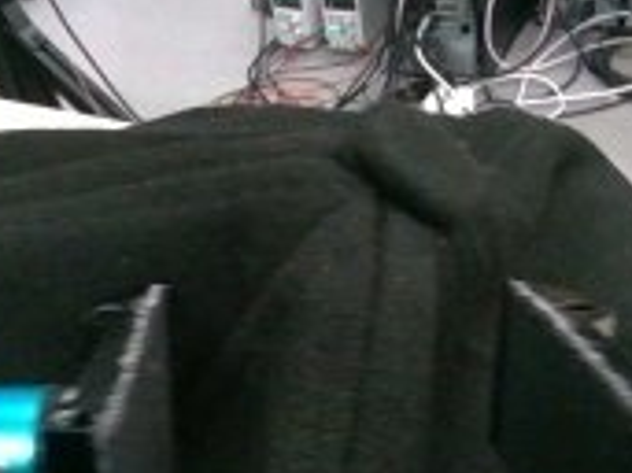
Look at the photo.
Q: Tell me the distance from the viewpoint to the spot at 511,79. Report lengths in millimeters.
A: About 1421 mm.
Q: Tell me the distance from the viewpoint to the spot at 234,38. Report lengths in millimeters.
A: About 1723 mm.
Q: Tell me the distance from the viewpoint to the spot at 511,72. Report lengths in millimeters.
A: About 1426 mm.
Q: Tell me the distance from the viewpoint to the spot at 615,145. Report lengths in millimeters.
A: About 1286 mm.
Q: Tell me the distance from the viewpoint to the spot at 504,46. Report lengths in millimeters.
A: About 1445 mm.
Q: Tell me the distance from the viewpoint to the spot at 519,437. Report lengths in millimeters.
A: About 100 mm.
